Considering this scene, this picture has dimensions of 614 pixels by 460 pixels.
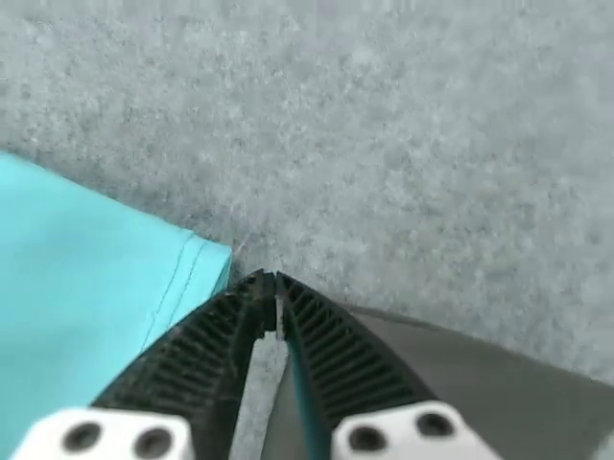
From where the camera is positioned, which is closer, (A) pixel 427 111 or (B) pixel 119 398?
(B) pixel 119 398

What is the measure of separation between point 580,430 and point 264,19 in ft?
0.880

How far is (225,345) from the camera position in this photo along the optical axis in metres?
0.100

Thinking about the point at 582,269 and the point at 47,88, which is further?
the point at 582,269

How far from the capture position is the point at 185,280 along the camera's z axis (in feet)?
0.651

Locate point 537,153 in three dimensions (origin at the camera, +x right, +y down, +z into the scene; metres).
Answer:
(0.135, -0.040, 0.249)

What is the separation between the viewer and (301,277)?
230 millimetres

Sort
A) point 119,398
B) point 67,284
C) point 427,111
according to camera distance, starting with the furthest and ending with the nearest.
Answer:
point 427,111
point 67,284
point 119,398

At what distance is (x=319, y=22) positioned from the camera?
22.8 centimetres

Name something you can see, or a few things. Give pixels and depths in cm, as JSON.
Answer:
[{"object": "teal shirt", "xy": [77, 268], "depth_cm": 19.8}, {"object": "dark shirt", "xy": [499, 382], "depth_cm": 22.3}]

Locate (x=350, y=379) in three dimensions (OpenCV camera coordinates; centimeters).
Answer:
(1.0, 3.2, 9.0)

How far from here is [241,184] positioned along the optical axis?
22.4 centimetres

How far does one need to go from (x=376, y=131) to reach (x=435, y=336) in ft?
0.365

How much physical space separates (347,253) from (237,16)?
0.440 feet

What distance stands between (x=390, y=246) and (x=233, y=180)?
0.300ft

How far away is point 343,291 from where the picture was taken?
23.3cm

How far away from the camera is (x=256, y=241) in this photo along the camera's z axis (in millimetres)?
227

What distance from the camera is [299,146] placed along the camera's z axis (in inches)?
8.98
